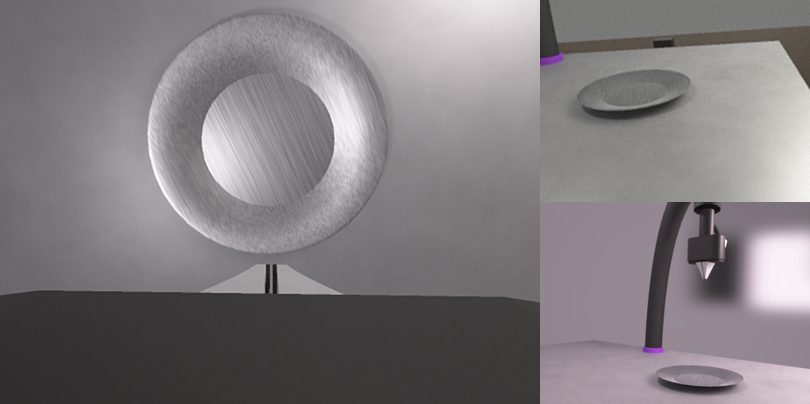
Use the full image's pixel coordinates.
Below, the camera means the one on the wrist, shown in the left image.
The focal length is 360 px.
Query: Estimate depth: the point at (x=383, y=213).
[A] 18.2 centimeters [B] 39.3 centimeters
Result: B
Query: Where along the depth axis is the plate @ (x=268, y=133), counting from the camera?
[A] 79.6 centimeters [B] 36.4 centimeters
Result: B
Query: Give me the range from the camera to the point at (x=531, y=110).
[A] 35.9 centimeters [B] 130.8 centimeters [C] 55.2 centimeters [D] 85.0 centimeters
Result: A
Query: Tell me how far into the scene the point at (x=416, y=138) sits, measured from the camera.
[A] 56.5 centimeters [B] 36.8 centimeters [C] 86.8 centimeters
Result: B
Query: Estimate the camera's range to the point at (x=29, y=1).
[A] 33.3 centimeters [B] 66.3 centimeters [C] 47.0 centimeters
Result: A
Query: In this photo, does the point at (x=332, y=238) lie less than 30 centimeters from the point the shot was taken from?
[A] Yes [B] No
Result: B
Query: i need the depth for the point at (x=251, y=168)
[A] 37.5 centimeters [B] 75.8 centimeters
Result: A
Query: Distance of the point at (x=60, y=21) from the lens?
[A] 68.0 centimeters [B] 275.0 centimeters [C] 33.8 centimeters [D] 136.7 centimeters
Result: C
